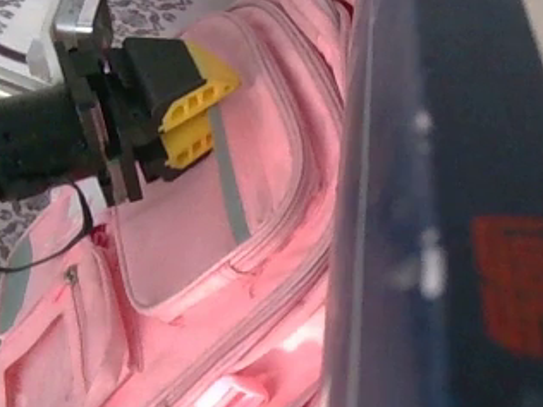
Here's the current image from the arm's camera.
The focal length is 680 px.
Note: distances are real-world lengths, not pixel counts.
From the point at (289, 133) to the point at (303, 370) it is fourteen centimetres.
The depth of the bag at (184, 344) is forty-two centimetres.
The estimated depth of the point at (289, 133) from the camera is thirty-eight centimetres.
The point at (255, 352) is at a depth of thirty-nine centimetres.
